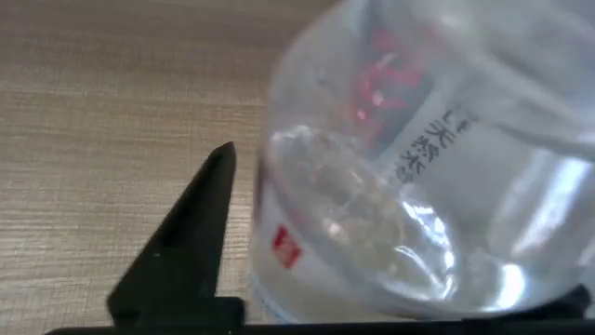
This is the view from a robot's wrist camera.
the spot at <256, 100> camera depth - 23cm.
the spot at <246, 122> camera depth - 22cm.
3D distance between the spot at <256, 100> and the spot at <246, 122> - 2cm.
